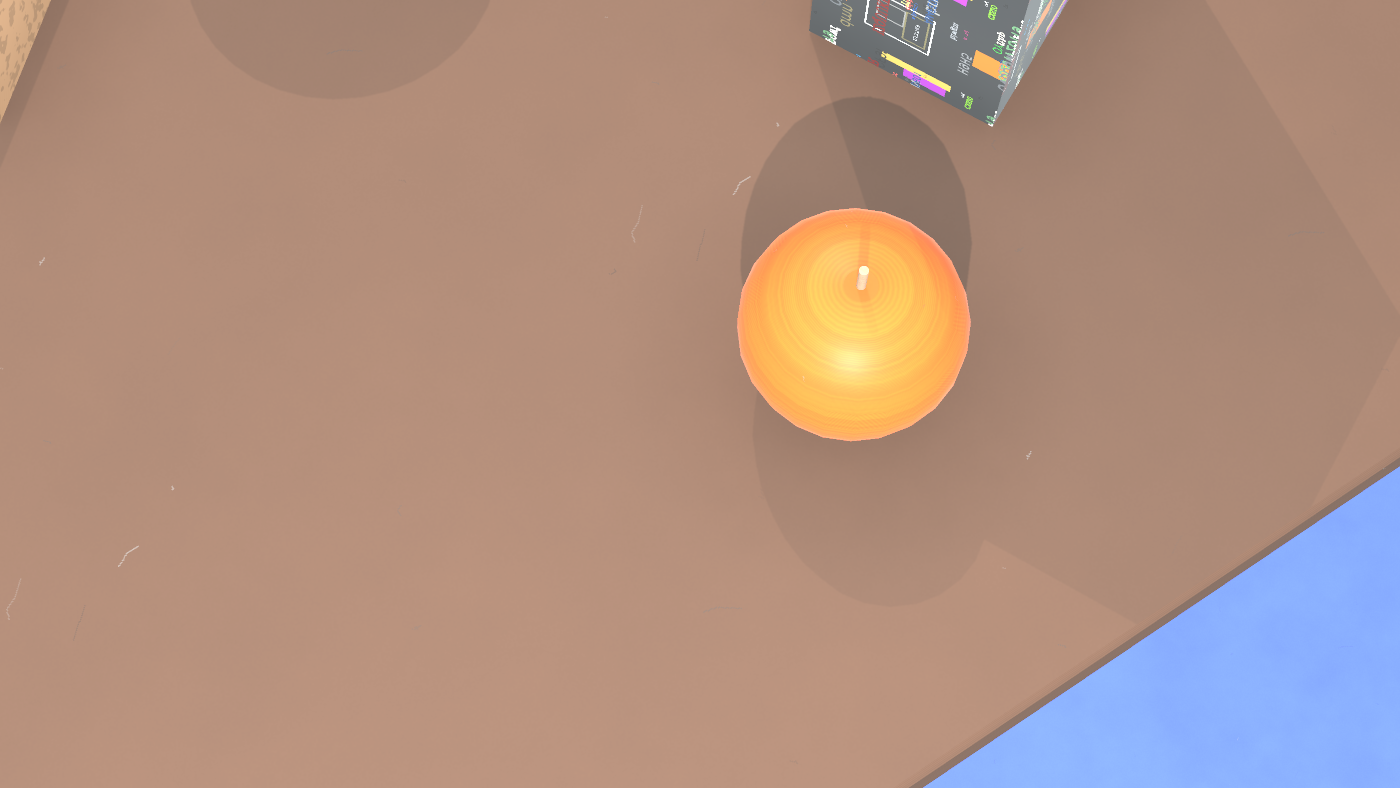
Say the depth of the spot at (19, 62).
1: 72.8 inches
2: 25.8 inches
3: 122.4 inches
4: 43.3 inches

2: 25.8 inches

Depth reading at the spot at (347, 330)?
1: 37.8 inches
2: 10.9 inches
3: 16.5 inches
4: 25.0 inches

4: 25.0 inches

Find the depth of the spot at (30, 670).
1: 23.7 inches
2: 14.5 inches
3: 39.0 inches

1: 23.7 inches

